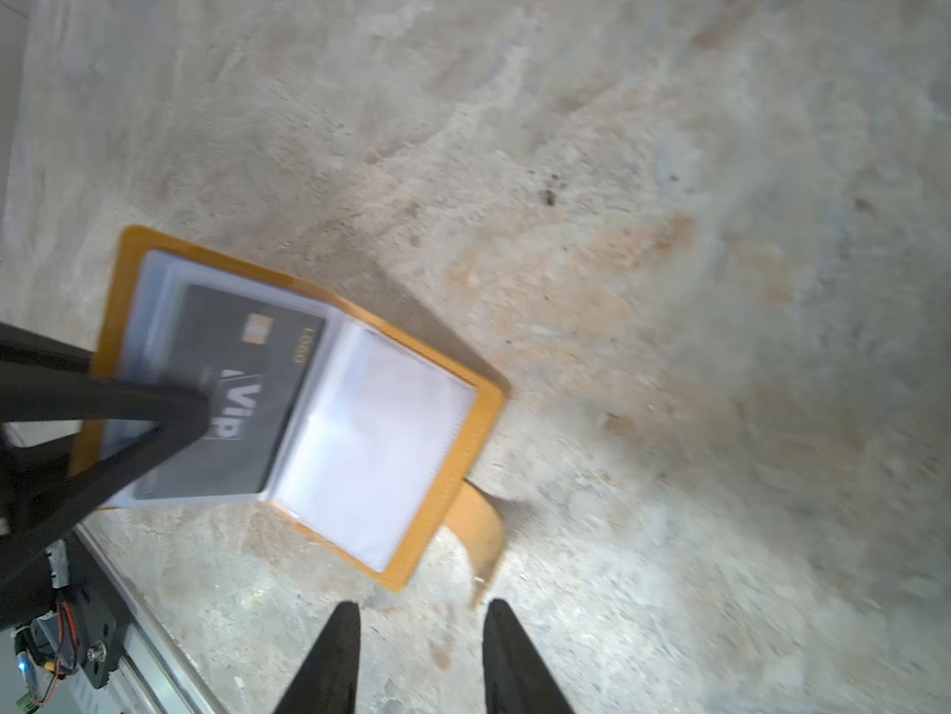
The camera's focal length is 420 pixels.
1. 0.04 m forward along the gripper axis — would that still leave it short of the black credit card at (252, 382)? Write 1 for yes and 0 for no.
1
